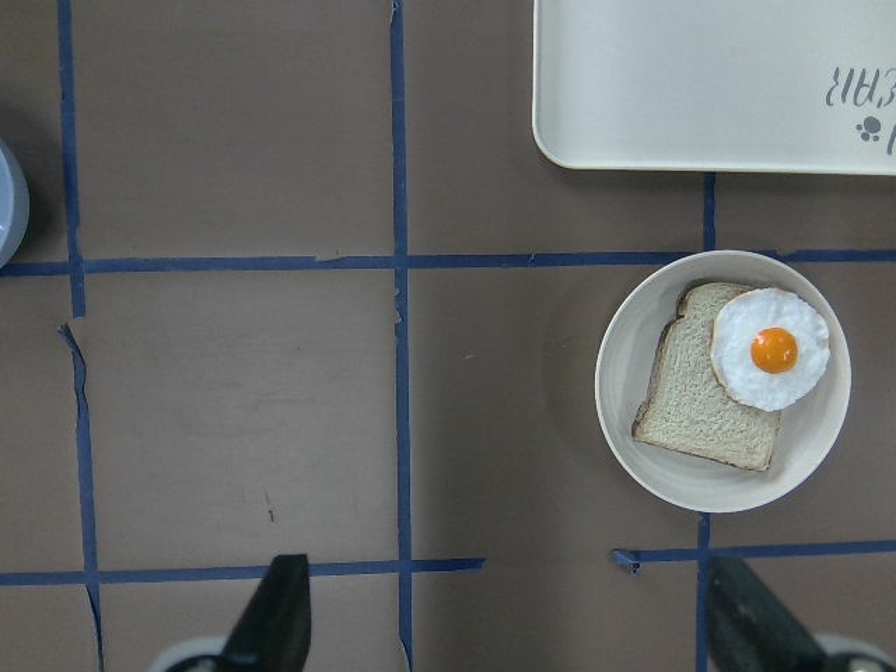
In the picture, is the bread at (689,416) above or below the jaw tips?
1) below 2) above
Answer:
2) above
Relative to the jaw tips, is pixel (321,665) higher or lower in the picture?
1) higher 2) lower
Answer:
2) lower
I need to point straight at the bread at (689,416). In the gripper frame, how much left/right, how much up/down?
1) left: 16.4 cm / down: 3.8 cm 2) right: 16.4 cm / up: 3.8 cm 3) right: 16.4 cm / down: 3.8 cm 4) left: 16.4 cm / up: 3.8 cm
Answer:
3) right: 16.4 cm / down: 3.8 cm
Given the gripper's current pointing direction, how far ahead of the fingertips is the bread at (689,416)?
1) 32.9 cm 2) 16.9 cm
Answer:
1) 32.9 cm
